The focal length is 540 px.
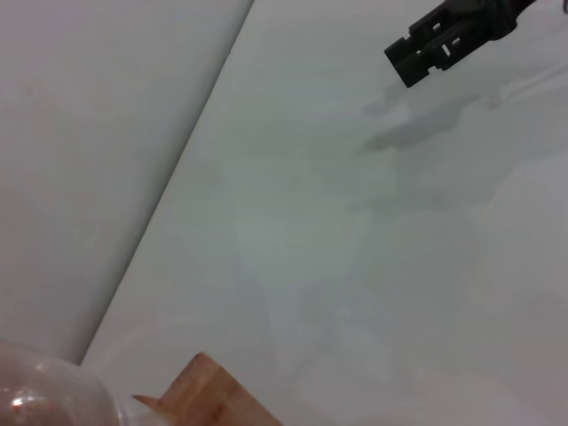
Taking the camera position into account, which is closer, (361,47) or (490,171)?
(490,171)

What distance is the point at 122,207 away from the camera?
45.5cm

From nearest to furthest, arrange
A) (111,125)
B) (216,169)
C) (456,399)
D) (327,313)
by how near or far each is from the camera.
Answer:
(456,399), (327,313), (111,125), (216,169)

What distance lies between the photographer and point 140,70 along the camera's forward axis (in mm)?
458

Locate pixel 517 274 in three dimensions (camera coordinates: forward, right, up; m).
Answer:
(0.358, 0.157, -0.039)

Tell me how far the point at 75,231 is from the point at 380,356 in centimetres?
24.2

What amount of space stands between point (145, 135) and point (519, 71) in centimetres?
31.9

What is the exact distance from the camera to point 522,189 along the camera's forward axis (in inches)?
15.41

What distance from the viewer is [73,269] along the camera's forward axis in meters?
0.416

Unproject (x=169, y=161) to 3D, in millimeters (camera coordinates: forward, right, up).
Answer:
(505, -102, 50)

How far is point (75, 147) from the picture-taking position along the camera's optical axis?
40.4 cm

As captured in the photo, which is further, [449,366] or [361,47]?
[361,47]

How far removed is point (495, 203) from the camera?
1.283 ft

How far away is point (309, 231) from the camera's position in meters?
0.423

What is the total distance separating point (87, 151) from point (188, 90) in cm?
14.2

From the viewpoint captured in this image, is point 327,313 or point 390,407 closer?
point 390,407

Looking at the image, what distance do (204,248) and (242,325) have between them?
0.080 meters

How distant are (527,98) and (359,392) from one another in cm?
26.7

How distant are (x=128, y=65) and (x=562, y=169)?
1.122 feet

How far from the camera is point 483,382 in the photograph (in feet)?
1.079

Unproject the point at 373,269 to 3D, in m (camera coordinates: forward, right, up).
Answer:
(0.390, 0.068, -0.039)

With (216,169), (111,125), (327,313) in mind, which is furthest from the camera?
(216,169)

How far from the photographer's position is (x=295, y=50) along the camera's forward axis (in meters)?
0.546
